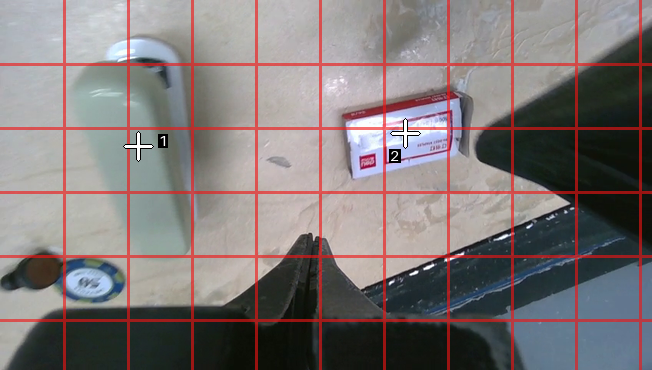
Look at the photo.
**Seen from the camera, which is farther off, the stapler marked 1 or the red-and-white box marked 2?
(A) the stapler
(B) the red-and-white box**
B

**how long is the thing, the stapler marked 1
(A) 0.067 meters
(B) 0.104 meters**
B

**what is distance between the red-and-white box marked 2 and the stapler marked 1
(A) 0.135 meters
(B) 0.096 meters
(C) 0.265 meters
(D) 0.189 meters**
A

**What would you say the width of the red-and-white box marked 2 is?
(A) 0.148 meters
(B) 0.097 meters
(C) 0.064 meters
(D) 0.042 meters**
D

